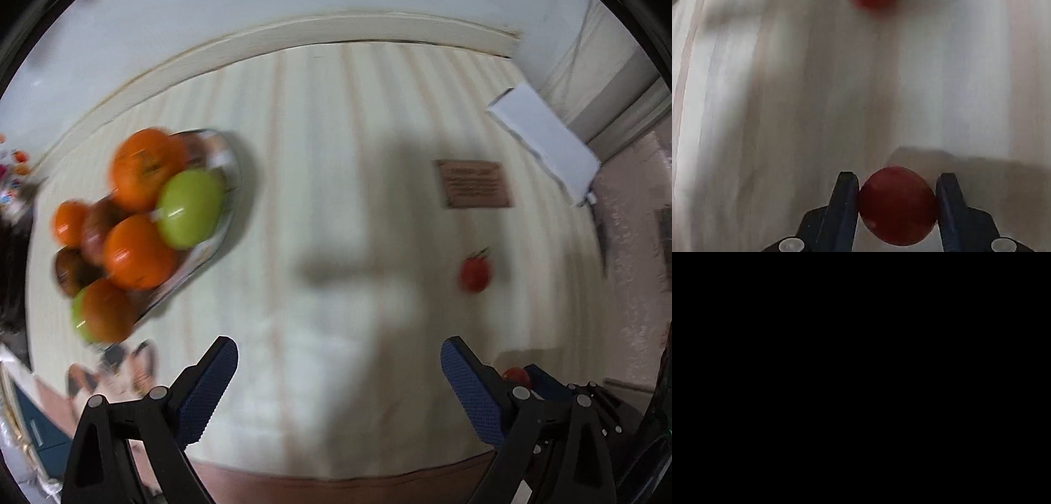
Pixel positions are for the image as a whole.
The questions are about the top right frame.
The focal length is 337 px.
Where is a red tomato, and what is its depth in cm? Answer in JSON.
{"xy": [898, 205], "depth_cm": 10.3}
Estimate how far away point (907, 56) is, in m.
0.156
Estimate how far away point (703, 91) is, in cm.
20.2
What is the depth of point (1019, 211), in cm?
12.6
